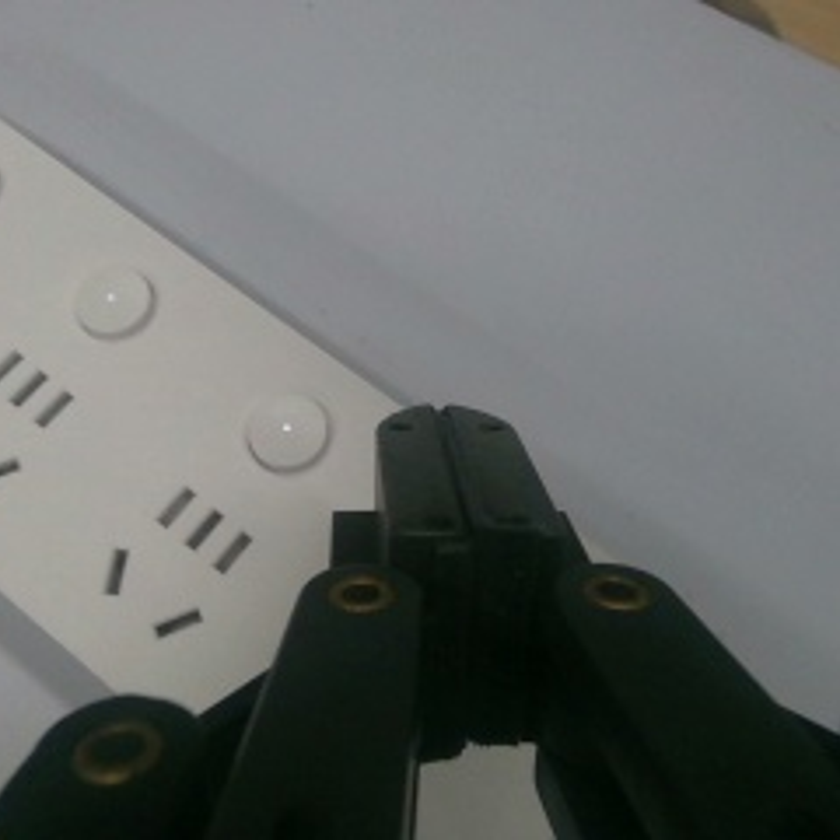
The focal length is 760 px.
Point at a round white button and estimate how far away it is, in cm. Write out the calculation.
Location: (288, 432)
Edges: (246, 434), (327, 434)
Span in pixels = 327 - 246 = 81 px
Physical span: about 1.4 cm
Distance from the camera = focal length * physical span / span in pixels = 760 * 1.4 / 81 = 13.1 cm
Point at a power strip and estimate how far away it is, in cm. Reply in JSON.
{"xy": [113, 428], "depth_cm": 13.3}
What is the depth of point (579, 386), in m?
0.174
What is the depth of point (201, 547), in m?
0.126
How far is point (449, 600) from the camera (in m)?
0.074
